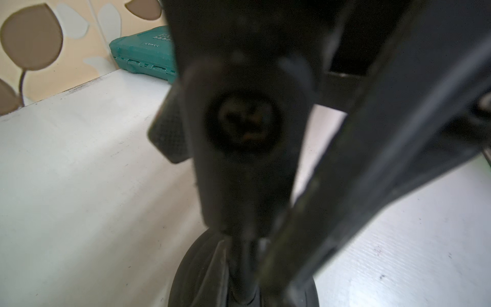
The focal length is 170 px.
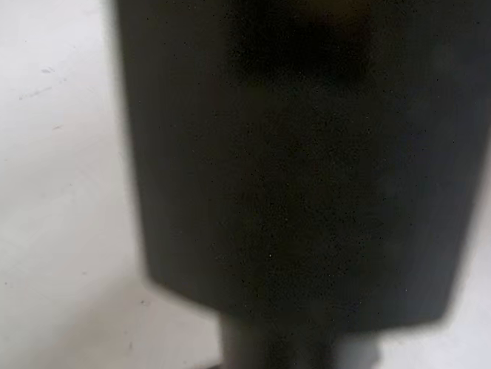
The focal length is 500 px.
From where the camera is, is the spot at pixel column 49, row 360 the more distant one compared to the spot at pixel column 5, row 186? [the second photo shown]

No.

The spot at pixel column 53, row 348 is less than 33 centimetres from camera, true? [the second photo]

Yes.

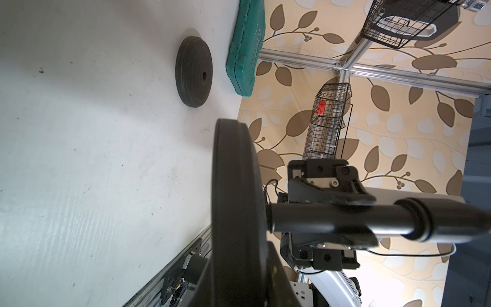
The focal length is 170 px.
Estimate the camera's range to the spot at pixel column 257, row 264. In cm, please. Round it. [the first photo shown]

7

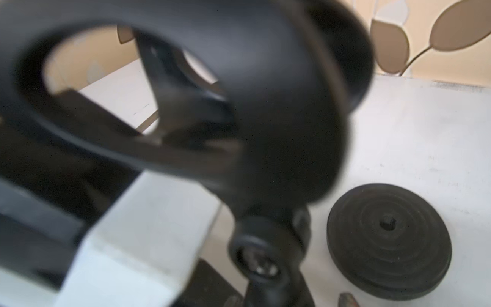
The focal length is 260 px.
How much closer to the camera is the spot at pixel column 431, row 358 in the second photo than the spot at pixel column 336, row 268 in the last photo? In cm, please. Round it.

6

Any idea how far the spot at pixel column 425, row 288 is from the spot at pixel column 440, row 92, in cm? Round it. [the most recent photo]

33

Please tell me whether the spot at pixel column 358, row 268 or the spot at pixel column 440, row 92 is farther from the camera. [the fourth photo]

spot at pixel column 440, row 92

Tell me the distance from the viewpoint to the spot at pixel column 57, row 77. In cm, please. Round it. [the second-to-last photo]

13

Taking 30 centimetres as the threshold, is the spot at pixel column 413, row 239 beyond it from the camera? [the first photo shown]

No.

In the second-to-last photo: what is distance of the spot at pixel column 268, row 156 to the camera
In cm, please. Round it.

78

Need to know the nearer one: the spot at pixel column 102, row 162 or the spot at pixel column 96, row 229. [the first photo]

spot at pixel column 96, row 229

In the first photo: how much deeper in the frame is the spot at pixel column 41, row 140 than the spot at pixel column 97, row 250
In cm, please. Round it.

9

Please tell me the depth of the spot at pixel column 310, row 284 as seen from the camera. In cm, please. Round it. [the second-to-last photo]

35

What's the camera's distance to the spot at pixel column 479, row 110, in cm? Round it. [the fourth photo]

33

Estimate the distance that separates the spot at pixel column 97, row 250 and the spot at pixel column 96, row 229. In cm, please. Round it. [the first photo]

2

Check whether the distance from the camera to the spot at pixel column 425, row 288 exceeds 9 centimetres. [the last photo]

Yes.

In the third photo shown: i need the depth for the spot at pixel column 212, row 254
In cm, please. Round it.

6

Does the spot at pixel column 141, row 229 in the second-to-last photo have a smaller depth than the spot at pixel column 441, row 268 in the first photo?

No.

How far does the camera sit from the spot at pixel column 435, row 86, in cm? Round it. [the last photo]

40

